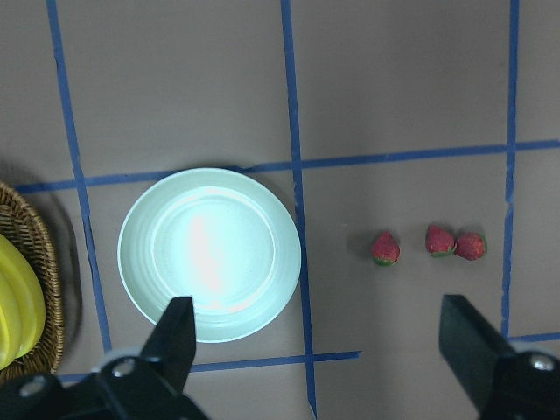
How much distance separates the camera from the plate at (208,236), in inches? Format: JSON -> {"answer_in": 18.0}
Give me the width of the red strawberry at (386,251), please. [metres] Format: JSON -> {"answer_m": 0.029}
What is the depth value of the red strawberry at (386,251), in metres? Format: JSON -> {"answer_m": 0.443}
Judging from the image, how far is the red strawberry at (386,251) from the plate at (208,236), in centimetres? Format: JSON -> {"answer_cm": 19.6}
